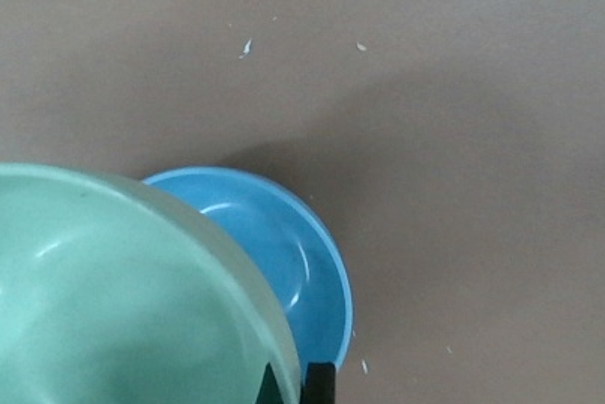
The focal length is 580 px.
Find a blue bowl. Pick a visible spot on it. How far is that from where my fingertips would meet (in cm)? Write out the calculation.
Where the fingertips would meet: at (300, 394), depth ~ 16.4 cm
Blue bowl: at (276, 229), depth ~ 29.0 cm
Forward = object depth - fingertip depth = 29.0 - 16.4 = 12.6 cm
Right of the fingertips ~ -2.0 cm
Down from the fingertips ~ -3.7 cm
Distance = sqrt(forward**2 + right**2 + down**2) = sqrt(12.6**2 + (-2.0)**2 + (-3.7)**2) = 13.3 cm
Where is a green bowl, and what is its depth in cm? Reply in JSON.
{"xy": [53, 316], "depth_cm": 18.6}
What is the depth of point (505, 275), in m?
0.31
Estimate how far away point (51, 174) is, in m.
0.14
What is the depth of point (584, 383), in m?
0.32
